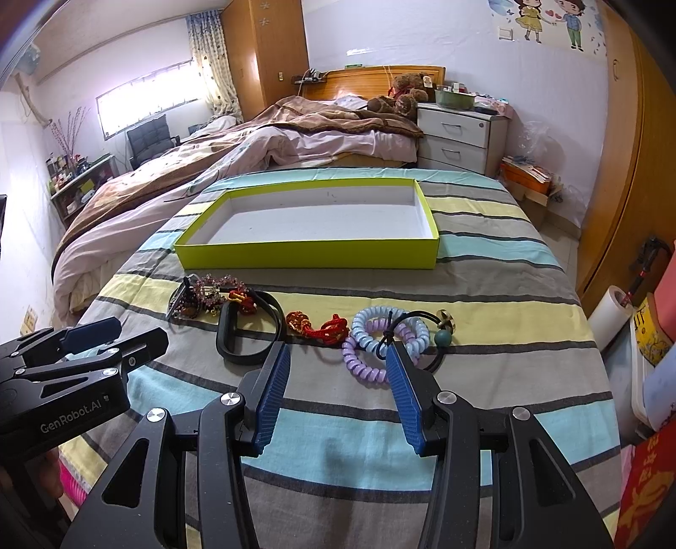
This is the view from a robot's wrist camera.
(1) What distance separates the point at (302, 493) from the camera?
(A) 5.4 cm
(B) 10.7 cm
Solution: (B)
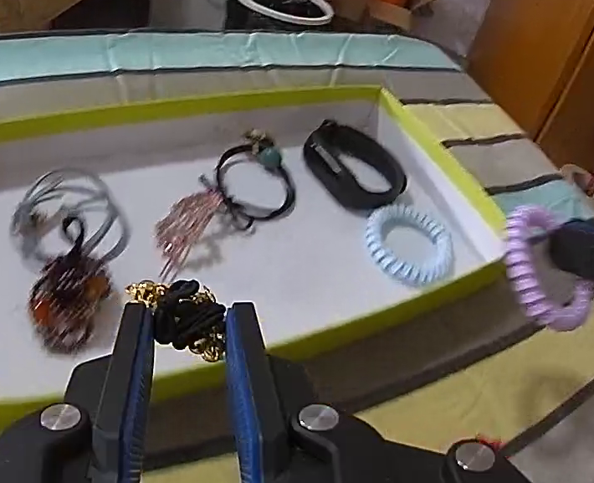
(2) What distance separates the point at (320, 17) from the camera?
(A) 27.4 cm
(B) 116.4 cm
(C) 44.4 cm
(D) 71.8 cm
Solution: (B)
